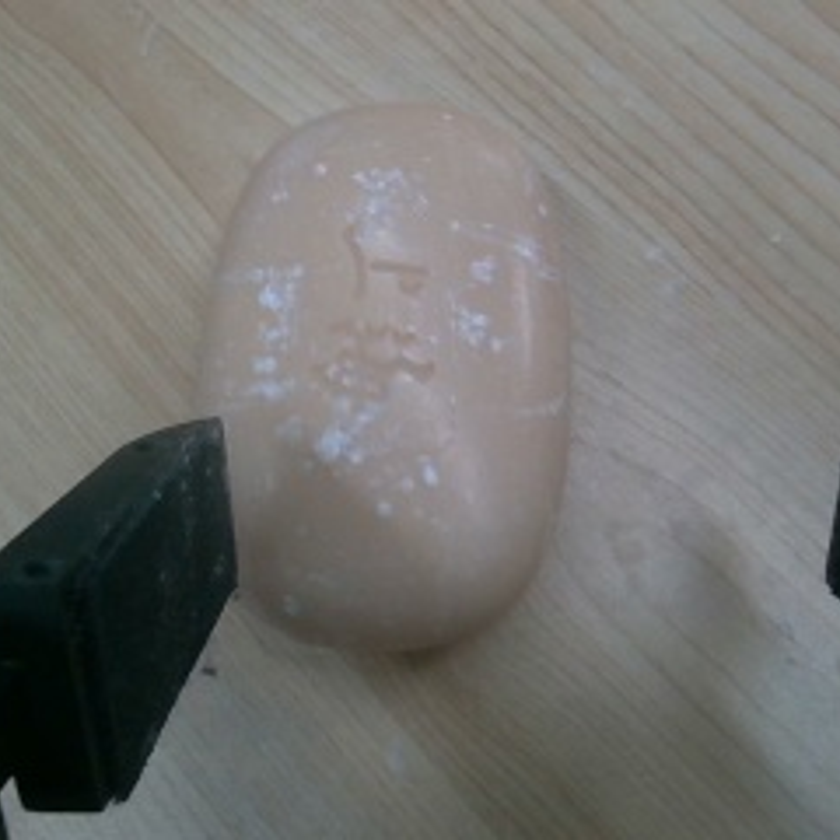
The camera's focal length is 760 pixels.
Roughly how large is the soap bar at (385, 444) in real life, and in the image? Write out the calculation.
Physical size ≈ 8.6 cm
Edges: (385, 106), (385, 649)
Size in the image = 649 − 106 = 543 px
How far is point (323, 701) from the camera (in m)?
0.119
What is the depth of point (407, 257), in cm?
11.2
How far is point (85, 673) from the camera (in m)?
0.064
